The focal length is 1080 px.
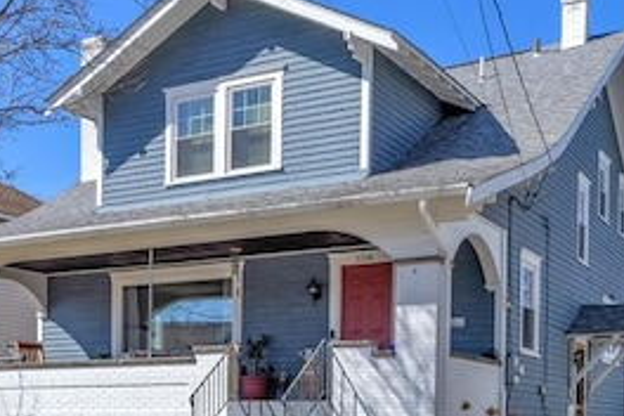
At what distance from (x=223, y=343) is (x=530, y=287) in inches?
191

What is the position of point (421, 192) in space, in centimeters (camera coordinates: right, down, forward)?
(129, -20, 1320)

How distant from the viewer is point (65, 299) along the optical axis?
61.7 ft

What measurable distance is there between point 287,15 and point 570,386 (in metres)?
8.28

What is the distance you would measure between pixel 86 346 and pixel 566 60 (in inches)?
378

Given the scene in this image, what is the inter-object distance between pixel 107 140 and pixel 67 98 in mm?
983

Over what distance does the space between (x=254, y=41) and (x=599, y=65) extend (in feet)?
19.8

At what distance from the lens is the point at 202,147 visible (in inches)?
657

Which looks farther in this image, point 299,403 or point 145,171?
point 145,171

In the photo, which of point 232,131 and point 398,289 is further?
point 232,131

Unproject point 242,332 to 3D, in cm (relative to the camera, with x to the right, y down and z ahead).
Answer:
(-109, 190, 1680)

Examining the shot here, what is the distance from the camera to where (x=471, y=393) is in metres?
14.7

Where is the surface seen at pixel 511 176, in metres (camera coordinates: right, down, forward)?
(2.47, -0.42, 13.98)

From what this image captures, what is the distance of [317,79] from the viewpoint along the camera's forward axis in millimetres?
15706

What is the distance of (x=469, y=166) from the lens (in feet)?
47.5

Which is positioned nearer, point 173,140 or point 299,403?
point 299,403

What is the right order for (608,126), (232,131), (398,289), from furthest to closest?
(608,126)
(232,131)
(398,289)

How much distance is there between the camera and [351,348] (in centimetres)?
1419

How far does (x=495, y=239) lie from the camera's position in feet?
50.4

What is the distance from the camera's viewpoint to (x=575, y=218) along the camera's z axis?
63.8 feet

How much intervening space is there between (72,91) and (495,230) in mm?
6947

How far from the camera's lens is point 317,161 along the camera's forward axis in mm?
15567

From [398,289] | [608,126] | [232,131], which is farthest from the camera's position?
[608,126]
